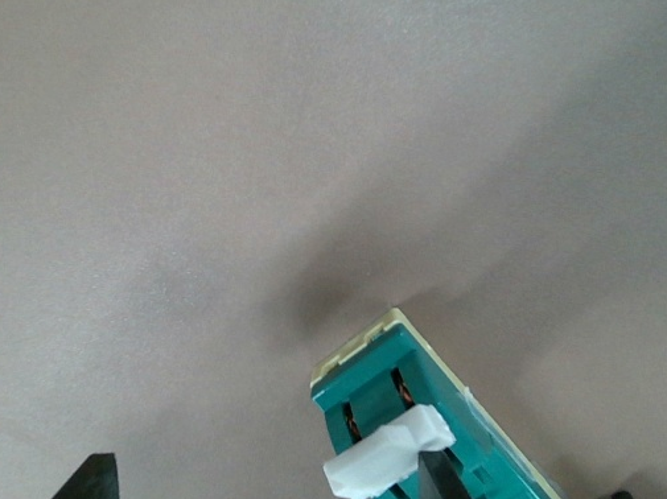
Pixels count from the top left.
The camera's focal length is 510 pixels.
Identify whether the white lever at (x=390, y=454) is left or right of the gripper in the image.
Hmm, right.
